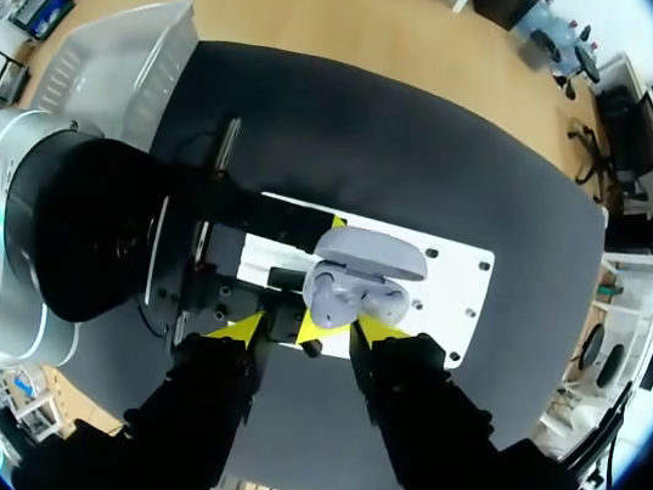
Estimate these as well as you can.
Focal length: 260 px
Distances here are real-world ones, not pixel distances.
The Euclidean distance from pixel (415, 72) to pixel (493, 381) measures 128.7 cm.
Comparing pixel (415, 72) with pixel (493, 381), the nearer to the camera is pixel (493, 381).
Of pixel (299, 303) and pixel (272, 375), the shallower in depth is pixel (299, 303).
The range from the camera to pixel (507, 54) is 102.9 cm.
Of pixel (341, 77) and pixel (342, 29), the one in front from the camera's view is pixel (341, 77).
